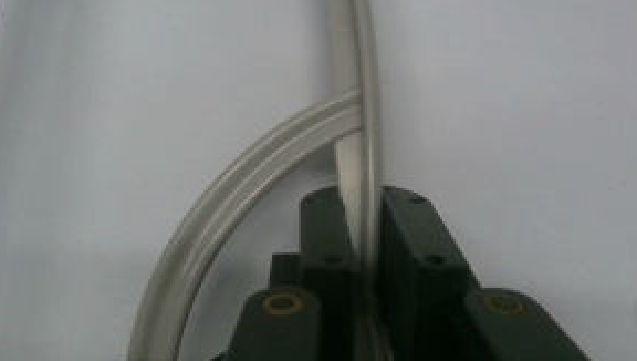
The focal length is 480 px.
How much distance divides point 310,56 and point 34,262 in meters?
0.09

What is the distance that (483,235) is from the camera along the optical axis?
0.361 feet

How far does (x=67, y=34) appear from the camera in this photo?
0.13m

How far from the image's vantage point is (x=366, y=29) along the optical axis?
9.5 cm

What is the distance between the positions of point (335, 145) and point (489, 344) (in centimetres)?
4.7

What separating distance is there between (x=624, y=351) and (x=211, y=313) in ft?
0.29

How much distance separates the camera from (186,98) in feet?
0.40

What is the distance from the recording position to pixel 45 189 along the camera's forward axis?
121mm

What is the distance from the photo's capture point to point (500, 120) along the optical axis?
115 mm

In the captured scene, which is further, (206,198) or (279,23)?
(279,23)

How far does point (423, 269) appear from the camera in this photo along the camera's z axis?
0.07m

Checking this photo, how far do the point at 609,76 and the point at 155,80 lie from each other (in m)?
0.11

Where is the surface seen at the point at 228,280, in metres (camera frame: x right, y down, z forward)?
(-0.018, 0.020, 0.097)

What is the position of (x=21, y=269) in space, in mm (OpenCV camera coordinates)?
(-75, 22, 118)

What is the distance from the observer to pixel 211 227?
0.300ft

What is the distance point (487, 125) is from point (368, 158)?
0.128ft

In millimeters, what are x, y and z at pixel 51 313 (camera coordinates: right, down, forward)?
(-66, 33, 116)

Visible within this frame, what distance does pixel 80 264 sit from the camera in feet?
0.38

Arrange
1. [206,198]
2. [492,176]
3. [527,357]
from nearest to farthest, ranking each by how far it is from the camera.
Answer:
[527,357] < [206,198] < [492,176]

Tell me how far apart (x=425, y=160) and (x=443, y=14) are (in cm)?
3.7

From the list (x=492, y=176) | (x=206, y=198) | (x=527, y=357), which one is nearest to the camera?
(x=527, y=357)

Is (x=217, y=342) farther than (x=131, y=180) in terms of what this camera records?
No

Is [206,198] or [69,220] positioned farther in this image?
[69,220]
